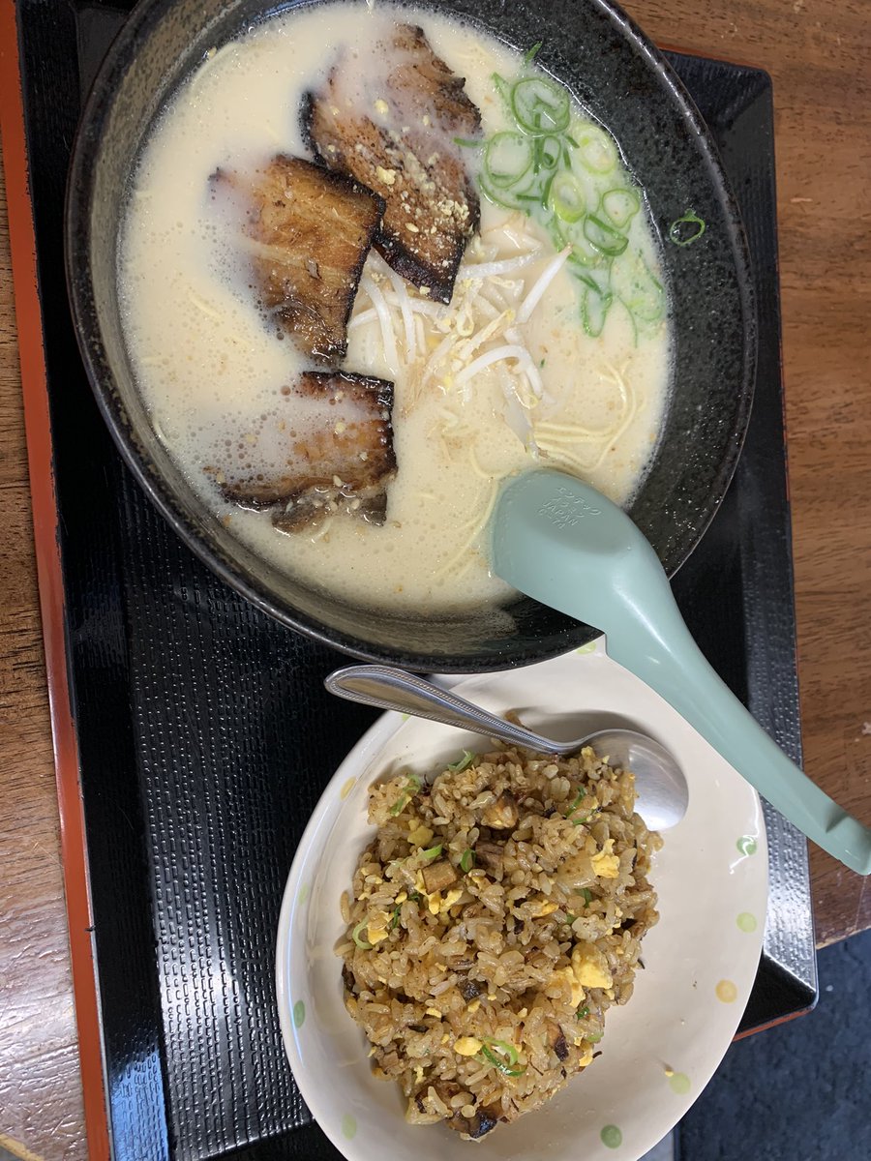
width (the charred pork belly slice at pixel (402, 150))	52 millimetres
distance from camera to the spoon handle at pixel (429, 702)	455 millimetres
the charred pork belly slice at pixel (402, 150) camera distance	437 millimetres
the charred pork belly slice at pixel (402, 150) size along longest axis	91 millimetres
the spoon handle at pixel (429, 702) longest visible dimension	89 millimetres
